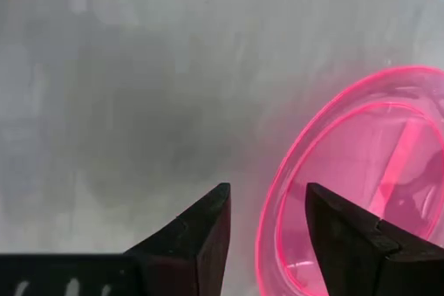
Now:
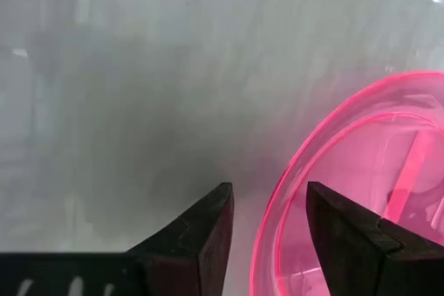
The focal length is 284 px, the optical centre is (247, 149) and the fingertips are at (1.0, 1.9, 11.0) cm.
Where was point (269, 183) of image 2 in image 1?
[268, 172]
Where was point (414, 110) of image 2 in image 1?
[404, 101]
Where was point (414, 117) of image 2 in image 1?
[405, 108]
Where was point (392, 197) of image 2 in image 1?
[380, 184]
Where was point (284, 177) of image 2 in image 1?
[283, 166]
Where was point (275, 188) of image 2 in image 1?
[274, 177]
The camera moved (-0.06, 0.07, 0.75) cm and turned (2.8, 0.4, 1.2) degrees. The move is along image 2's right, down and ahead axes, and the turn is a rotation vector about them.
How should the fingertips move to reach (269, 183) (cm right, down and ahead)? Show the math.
Same point in image 1: (268, 172)
Lens distortion: small
Corrected for the turn = (268, 172) rotated by (-2.8, -0.4, -1.2) degrees = (267, 186)
Parallax in y = 186 - 183 = 3 px, too small to triangulate
Depth by eye ~ 12.1 cm
Right of the camera = (x - centre x) * depth / focal length = (269 - 247) * 12.1 / 284 = 0.9 cm
Down from the camera = (y - centre y) * depth / focal length = (183 - 149) * 12.1 / 284 = 1.4 cm
From the fingertips = (right, down, depth) - fingertips = (0.9, 1.4, 12.1) - (1.0, 1.9, 11.0) = (-0.1, -0.5, 1.1) cm
If I closed now, would that point be between the fingertips? maybe
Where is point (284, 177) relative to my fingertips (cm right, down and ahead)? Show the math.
Same point in image 1: (283, 166)
Lens distortion: small
Corrected for the turn = (283, 166) rotated by (-2.8, -0.4, -1.2) degrees = (282, 179)
Parallax in x = 282 - 284 = -2 px, too small to triangulate
Depth by eye ~ 12.2 cm
Right of the camera = (x - centre x) * depth / focal length = (284 - 247) * 12.2 / 284 = 1.6 cm
Down from the camera = (y - centre y) * depth / focal length = (177 - 149) * 12.2 / 284 = 1.2 cm
From the fingertips = (right, down, depth) - fingertips = (1.6, 1.2, 12.2) - (1.0, 1.9, 11.0) = (0.6, -0.7, 1.2) cm
If I closed now, would that point be between the fingertips? maybe
